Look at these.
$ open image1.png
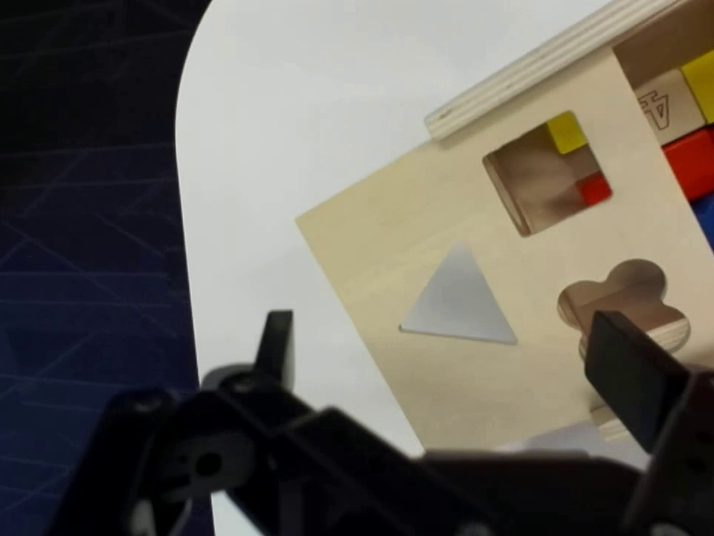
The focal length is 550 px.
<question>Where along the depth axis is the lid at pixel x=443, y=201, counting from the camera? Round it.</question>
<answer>Roughly 22 cm.</answer>
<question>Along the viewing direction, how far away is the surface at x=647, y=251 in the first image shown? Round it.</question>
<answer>Roughly 20 cm.</answer>
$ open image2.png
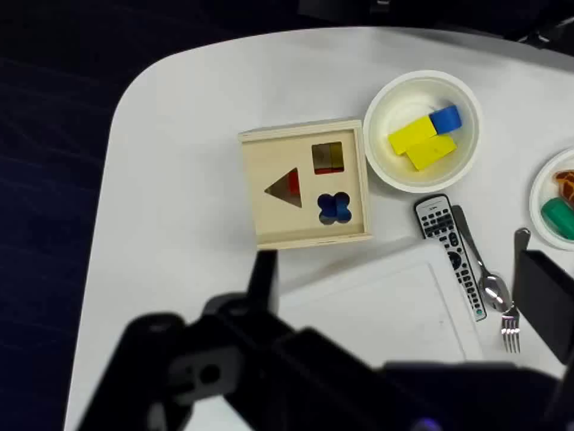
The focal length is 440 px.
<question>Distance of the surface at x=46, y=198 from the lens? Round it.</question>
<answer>Roughly 153 cm.</answer>
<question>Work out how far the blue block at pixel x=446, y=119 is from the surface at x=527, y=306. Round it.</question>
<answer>Roughly 48 cm.</answer>
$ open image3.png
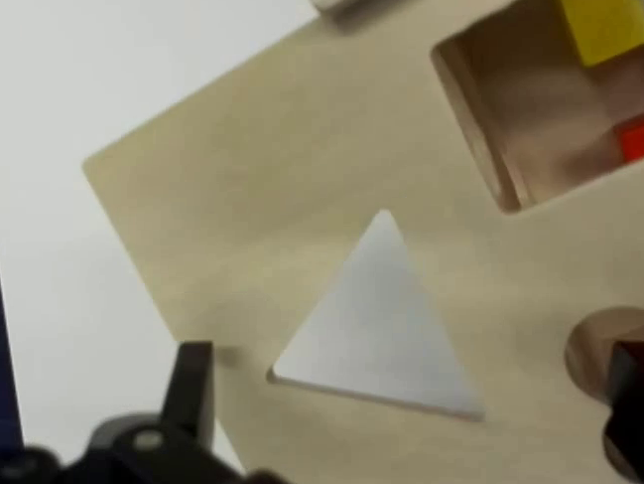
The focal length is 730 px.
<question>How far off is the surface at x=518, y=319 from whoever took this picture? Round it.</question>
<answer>Roughly 16 cm.</answer>
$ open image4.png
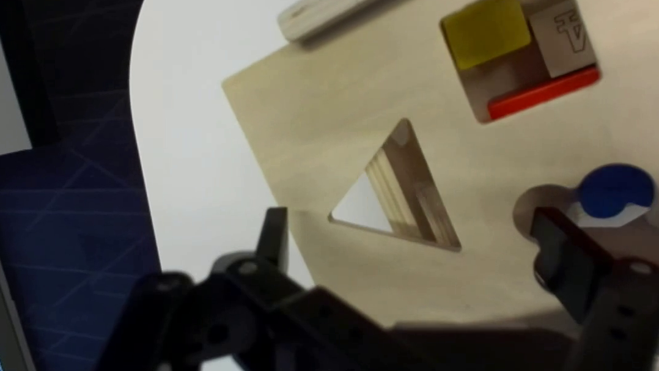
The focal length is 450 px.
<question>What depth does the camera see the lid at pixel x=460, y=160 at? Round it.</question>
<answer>Roughly 16 cm.</answer>
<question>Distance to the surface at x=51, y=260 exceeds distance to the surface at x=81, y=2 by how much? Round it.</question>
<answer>Roughly 43 cm.</answer>
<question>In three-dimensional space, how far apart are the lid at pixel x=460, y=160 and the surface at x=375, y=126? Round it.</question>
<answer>Roughly 3 cm.</answer>
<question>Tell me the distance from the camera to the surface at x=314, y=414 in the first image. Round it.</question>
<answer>Roughly 10 cm.</answer>
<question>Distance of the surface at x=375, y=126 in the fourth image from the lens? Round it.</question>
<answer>Roughly 16 cm.</answer>
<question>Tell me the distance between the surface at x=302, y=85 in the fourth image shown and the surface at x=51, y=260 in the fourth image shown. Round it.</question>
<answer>Roughly 190 cm.</answer>
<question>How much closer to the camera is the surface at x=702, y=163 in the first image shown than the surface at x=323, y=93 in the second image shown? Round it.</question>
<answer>34 cm.</answer>
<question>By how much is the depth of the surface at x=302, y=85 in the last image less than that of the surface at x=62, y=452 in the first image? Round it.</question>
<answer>143 cm.</answer>
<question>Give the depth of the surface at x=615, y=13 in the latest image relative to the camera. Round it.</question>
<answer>Roughly 13 cm.</answer>
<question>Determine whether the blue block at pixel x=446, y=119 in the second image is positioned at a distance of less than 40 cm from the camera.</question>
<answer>No.</answer>
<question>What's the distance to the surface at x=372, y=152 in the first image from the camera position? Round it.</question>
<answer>Roughly 34 cm.</answer>
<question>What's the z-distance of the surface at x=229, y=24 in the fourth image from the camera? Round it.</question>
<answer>Roughly 30 cm.</answer>
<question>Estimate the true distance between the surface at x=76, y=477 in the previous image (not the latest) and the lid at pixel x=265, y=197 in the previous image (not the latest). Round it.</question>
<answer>Roughly 8 cm.</answer>
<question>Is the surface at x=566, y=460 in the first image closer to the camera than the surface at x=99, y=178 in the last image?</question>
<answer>Yes.</answer>
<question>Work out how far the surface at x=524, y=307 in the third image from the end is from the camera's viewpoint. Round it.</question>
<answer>Roughly 15 cm.</answer>
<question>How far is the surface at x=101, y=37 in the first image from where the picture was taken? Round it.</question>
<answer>Roughly 122 cm.</answer>
